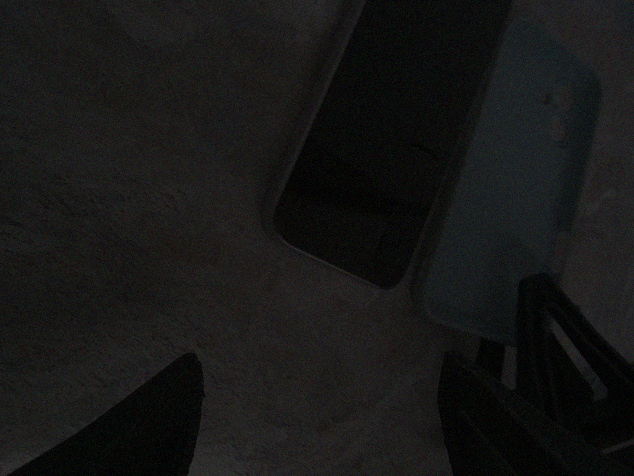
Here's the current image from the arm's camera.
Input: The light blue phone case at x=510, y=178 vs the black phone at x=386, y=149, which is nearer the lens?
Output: black phone
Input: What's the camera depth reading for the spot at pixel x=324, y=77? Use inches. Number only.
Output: 4.9
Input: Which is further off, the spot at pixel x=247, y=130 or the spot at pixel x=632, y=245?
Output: spot at pixel x=632, y=245
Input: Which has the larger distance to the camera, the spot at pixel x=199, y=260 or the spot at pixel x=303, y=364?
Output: spot at pixel x=303, y=364
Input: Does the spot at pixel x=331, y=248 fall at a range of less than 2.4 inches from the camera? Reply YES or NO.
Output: NO.
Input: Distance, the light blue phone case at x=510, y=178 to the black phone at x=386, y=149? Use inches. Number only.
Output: 3.9
